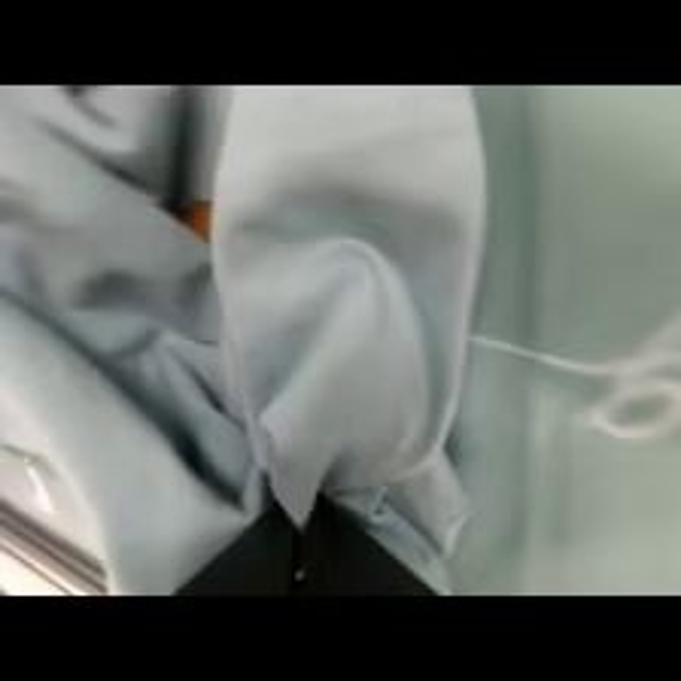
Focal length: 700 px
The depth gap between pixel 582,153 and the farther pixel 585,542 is 4.5 cm.
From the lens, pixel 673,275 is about 12.6 cm away.
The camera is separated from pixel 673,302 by 12.8 cm.
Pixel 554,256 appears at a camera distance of 13.8 cm.
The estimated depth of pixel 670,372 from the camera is 13.6 cm.
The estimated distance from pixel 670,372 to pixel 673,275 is 2.1 cm.
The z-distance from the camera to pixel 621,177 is 12.3 cm.
